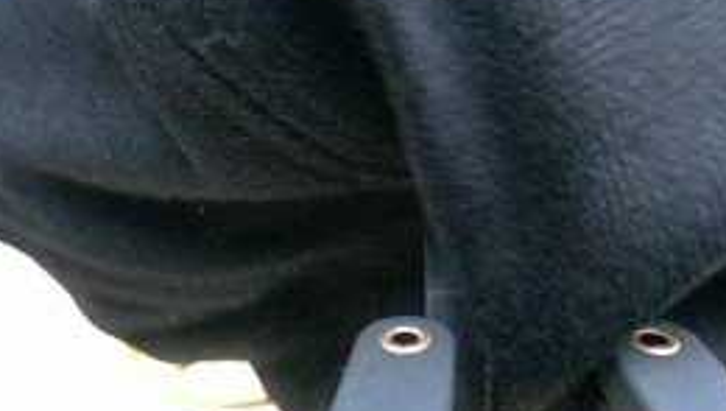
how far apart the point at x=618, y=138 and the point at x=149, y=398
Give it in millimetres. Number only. 334
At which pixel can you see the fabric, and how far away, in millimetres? x=629, y=121, 66 mm
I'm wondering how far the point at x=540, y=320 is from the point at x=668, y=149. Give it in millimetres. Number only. 25
